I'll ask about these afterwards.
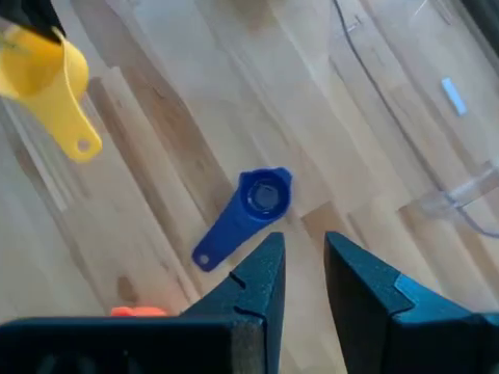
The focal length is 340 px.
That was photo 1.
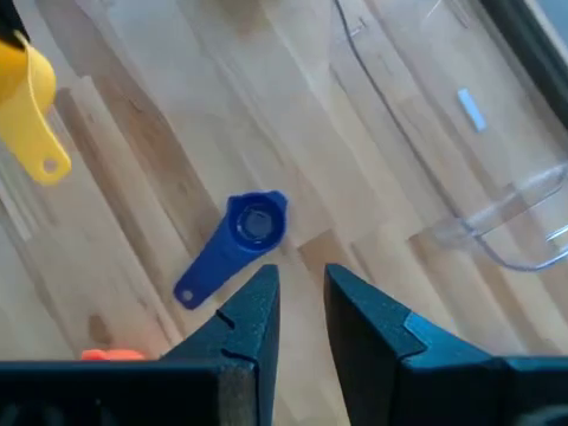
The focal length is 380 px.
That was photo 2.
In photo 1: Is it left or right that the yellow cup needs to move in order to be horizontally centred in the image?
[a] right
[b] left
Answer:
a
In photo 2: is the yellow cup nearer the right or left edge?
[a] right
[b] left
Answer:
b
